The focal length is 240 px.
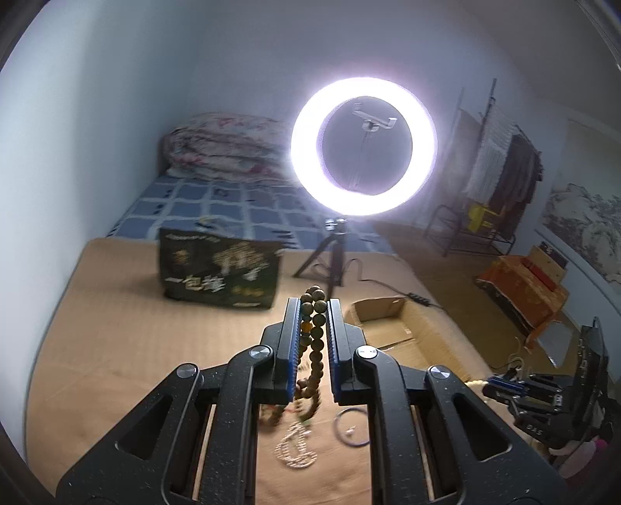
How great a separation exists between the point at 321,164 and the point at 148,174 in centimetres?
85.0

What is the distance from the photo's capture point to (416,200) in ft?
6.946

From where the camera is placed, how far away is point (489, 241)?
2.594 metres

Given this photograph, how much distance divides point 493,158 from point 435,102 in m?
0.720

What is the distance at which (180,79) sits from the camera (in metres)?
0.865

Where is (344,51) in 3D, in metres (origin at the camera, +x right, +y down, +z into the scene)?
(0.224, -1.315, 1.218)

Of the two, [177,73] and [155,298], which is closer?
[155,298]

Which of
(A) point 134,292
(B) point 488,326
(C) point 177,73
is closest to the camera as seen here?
(A) point 134,292

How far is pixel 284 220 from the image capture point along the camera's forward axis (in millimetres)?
881

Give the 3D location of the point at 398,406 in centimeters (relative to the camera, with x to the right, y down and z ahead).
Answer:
(2.3, 4.2, 4.9)

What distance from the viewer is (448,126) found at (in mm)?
1751

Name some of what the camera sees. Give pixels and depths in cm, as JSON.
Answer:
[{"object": "tan blanket", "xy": [117, 341], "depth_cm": 27.8}, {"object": "wooden mala", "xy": [316, 337], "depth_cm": 11.1}]

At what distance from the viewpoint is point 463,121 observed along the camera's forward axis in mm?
1746

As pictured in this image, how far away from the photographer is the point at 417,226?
89.75 inches

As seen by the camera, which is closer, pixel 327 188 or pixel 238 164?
pixel 327 188

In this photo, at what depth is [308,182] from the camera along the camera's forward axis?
1.345ft

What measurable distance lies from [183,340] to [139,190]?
2.368 ft

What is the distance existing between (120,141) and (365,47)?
1621 millimetres
